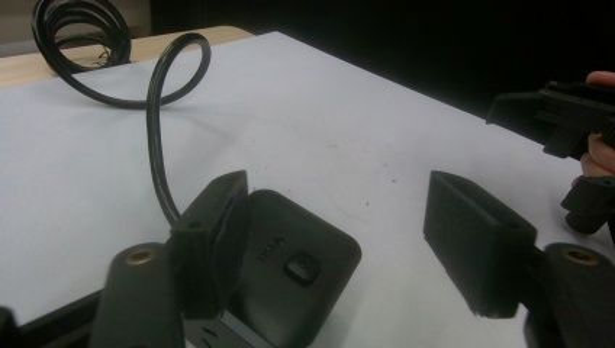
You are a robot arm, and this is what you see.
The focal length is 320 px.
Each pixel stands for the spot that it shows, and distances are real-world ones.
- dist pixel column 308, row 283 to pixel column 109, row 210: 14.3 cm
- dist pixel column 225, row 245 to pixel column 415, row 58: 54.9 cm
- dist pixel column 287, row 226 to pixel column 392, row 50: 51.4 cm
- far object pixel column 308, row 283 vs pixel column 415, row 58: Pixel column 415, row 58
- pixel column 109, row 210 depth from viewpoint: 19.2 cm
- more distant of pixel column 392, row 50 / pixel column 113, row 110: Pixel column 392, row 50
